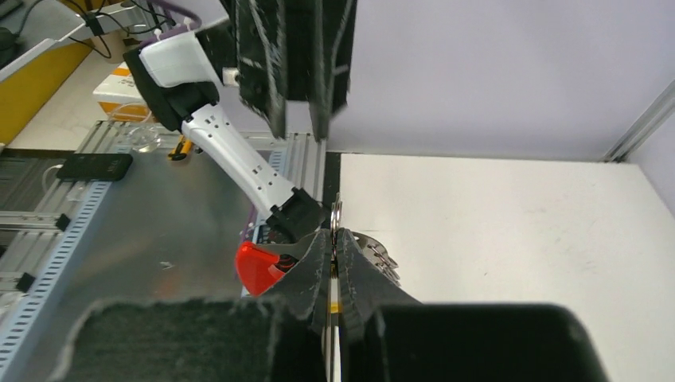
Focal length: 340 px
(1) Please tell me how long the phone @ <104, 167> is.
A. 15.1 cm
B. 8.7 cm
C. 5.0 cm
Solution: A
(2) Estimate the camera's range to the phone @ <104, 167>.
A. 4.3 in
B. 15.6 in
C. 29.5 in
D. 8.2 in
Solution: C
